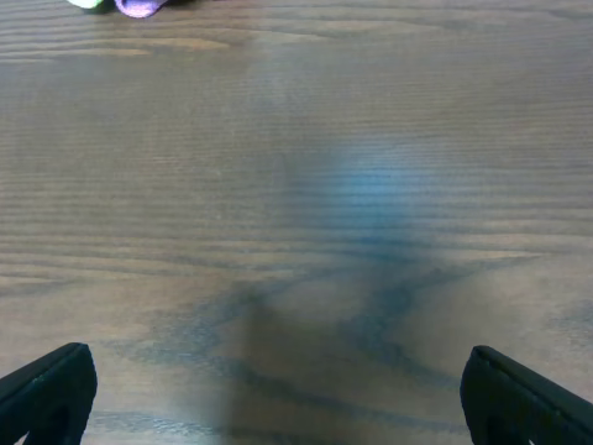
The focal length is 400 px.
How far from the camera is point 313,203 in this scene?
0.238 meters

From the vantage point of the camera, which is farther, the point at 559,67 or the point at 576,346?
the point at 559,67

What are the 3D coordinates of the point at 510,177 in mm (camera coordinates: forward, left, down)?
(242, -126, -26)

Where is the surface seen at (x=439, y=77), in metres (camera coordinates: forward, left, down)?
(0.279, -0.097, -0.099)

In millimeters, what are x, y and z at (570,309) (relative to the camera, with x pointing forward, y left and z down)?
(206, -136, 44)

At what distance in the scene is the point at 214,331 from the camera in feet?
0.672

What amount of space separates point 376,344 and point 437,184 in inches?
4.01

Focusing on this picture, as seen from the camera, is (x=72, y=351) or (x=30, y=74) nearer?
(x=72, y=351)

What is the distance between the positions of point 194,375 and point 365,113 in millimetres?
190

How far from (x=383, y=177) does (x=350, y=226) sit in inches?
1.55

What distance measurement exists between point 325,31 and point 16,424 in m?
0.306

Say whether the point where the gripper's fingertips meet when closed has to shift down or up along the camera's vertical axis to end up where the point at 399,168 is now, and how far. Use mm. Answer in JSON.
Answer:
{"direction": "up", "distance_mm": 66}

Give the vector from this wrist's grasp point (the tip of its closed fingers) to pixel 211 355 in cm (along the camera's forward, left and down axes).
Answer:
(10.5, 3.7, 3.3)

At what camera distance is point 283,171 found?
24.8 centimetres

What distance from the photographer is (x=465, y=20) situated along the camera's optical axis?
30.5 cm

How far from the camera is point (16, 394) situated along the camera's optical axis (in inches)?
2.61

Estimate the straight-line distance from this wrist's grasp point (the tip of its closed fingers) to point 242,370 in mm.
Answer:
110

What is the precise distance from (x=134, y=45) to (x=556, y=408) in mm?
339

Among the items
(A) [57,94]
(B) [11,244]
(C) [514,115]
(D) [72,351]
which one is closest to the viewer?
(D) [72,351]

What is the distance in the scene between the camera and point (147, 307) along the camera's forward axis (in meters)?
0.212

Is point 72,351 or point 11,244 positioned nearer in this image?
point 72,351

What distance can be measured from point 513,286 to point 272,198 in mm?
138

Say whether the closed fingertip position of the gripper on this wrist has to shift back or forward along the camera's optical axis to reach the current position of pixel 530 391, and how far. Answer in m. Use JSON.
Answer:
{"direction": "back", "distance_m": 0.022}

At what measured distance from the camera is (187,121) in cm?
26.9

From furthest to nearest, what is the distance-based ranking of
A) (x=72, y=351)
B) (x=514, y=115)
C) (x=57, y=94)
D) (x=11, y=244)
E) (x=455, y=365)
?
(x=57, y=94)
(x=514, y=115)
(x=11, y=244)
(x=455, y=365)
(x=72, y=351)

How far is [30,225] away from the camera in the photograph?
23.6 centimetres

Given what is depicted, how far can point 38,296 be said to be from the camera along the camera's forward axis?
0.216m
